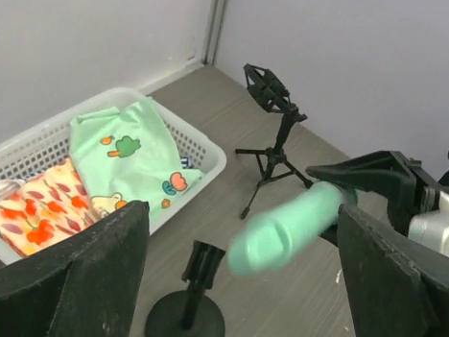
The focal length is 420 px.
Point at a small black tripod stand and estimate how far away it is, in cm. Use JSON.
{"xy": [267, 89], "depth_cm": 57.5}
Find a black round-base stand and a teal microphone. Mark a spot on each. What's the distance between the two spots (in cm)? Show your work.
Black round-base stand: at (184, 329), depth ~ 57.6 cm
Teal microphone: at (280, 229), depth ~ 24.1 cm
Gap in the image plane ~ 22.7 cm
Depth gap = 57.6 - 24.1 = 33.5 cm
Distance = sqrt(gap in the image plane**2 + depth gap**2) = sqrt(22.7**2 + 33.5**2) = 40.5 cm
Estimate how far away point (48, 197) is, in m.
0.630
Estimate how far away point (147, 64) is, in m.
0.927
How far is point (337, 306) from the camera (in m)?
0.673
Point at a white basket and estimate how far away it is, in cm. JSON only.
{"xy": [35, 150], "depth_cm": 65.7}
